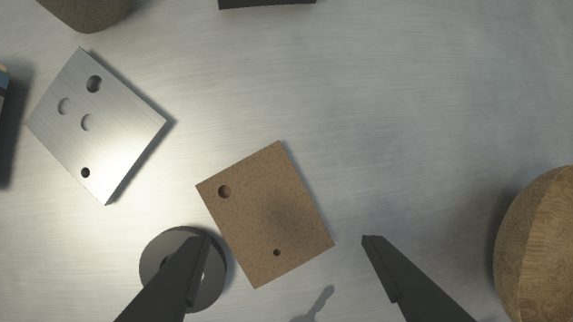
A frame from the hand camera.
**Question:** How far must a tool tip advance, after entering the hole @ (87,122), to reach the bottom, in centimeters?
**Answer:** 0.4 centimetres.

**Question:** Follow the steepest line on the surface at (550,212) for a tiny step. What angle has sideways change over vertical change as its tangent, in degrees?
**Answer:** 47°.

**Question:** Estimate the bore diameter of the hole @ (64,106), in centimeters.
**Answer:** 1.4 centimetres.

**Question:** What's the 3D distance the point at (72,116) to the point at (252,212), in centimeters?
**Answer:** 15.4 centimetres.

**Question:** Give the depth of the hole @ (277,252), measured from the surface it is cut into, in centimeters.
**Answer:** 0.9 centimetres.

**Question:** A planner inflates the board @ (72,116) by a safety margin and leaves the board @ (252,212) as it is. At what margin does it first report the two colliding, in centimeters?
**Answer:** 4.4 centimetres.

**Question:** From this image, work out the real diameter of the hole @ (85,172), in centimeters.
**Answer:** 0.8 centimetres.

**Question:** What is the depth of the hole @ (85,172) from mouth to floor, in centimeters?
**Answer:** 1.3 centimetres.

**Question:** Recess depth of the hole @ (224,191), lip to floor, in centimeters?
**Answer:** 0.9 centimetres.

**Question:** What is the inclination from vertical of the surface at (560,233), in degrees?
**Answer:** 41°.

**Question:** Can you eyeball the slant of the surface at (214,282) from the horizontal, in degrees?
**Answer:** 0°.

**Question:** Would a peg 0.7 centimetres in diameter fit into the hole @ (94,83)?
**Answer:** Yes.

